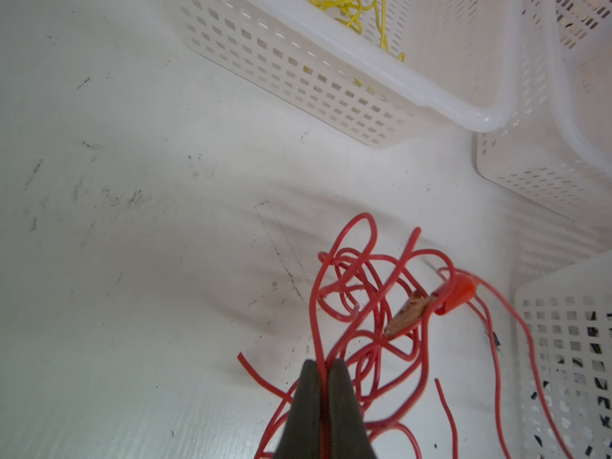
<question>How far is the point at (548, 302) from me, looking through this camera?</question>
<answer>Approximately 207mm.</answer>
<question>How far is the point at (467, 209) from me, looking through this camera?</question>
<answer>Approximately 261mm.</answer>
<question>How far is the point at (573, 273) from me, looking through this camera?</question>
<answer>Approximately 189mm.</answer>
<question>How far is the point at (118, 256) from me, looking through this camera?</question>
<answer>Approximately 173mm.</answer>
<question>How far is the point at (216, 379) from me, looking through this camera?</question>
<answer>Approximately 171mm.</answer>
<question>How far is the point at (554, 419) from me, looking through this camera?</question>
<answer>Approximately 188mm.</answer>
